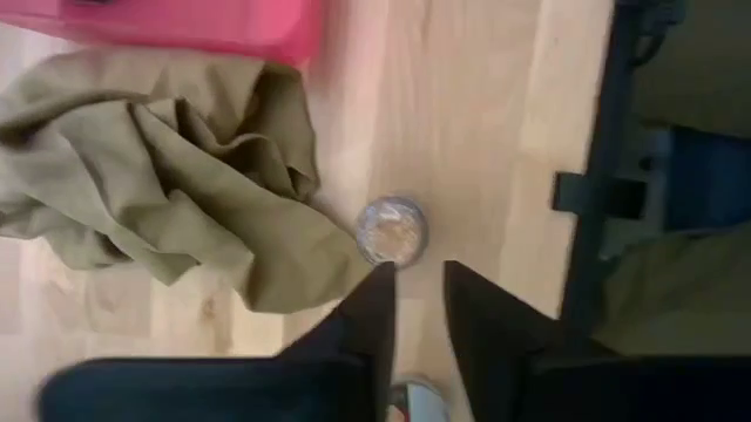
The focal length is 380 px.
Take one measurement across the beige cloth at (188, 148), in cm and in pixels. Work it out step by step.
Physical size ≈ 12.6 cm
Edges: (175, 281), (198, 53)
Size in pixels = √((198 − 175)² + (281 − 53)²) = 229 px
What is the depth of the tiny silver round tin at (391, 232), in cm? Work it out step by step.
Physical size ≈ 3.7 cm
Edges: (356, 232), (427, 232)
Size in pixels = 427 − 356 = 71 px
Distance = focal length × physical size / size in pixels = 380 × 3.7 / 71 = 19.8 cm
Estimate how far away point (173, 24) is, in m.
0.236
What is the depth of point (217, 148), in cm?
19.2
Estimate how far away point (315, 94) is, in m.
0.242
